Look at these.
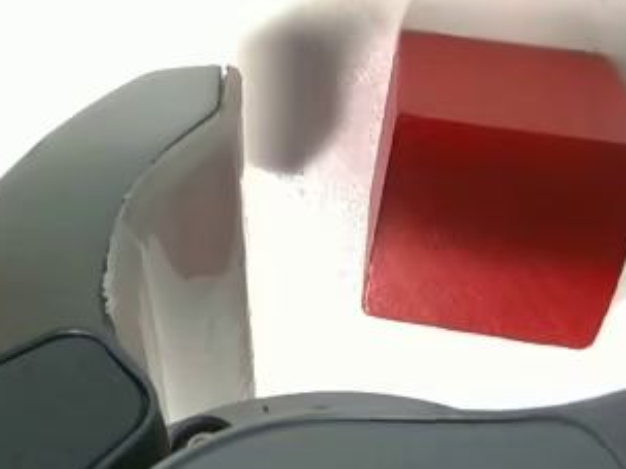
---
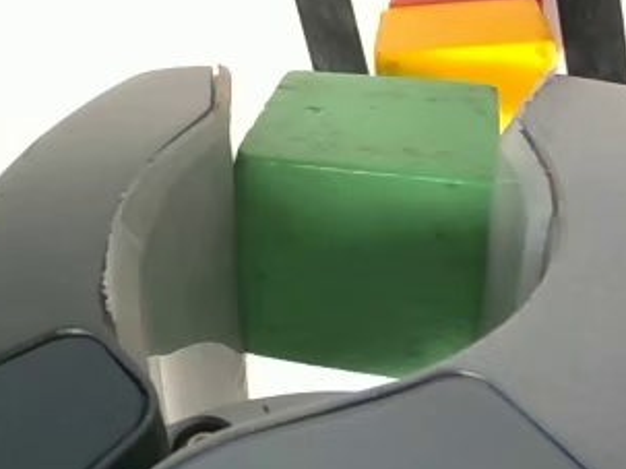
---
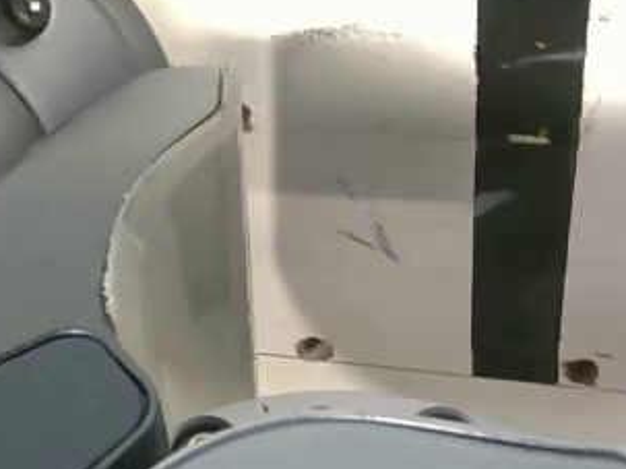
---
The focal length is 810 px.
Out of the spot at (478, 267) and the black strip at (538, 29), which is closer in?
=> the black strip at (538, 29)
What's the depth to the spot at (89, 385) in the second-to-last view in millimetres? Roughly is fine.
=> 69 mm
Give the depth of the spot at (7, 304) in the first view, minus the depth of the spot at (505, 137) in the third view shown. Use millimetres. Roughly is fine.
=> -98 mm
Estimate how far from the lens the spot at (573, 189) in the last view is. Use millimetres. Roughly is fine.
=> 178 mm
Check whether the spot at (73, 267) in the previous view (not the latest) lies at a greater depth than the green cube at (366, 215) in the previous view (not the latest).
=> no
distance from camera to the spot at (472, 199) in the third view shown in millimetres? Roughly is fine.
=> 184 mm
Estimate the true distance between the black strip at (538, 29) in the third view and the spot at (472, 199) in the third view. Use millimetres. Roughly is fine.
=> 42 mm
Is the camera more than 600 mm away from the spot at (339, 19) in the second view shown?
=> no
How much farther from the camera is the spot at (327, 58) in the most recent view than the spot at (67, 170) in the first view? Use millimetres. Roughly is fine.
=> 79 mm
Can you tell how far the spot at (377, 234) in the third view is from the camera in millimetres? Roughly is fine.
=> 195 mm
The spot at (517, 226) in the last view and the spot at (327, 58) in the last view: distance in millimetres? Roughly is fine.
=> 57 mm
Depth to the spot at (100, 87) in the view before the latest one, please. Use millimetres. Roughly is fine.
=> 285 mm
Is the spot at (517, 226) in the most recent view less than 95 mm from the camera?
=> no
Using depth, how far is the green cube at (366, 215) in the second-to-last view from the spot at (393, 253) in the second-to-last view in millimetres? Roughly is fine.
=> 7 mm
